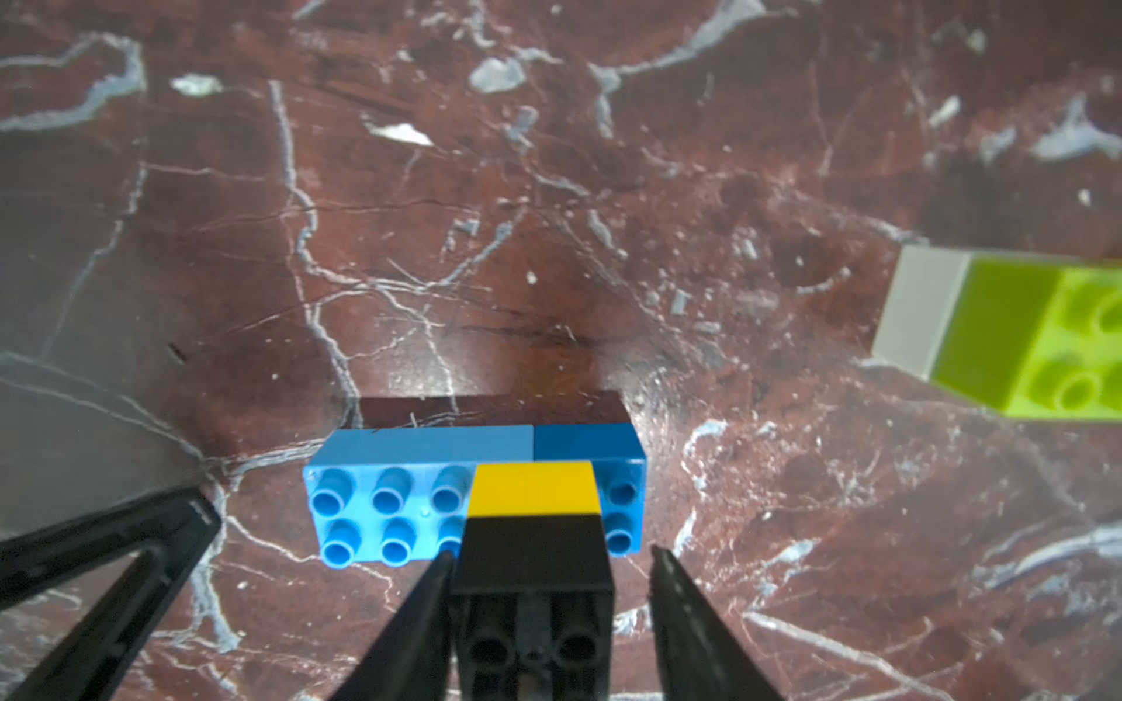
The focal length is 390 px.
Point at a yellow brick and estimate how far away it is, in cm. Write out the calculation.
Pixel: (532, 488)
Opposite edges: (471, 490), (596, 487)
Apparent size = sqrt((596 - 471)^2 + (490 - 487)^2) = 125 px
Real size: about 2.8 cm
Distance from the camera = focal length * real size / apparent size = 390 * 2.8 / 125 = 8.7 cm
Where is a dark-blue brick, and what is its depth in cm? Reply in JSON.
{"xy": [585, 440], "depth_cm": 11.8}
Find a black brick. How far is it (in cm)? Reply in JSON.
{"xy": [534, 555], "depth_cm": 7.6}
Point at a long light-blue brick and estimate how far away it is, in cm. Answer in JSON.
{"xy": [394, 479], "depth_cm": 10.7}
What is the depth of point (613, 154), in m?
0.10
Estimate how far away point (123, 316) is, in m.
0.11
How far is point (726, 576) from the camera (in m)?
0.15
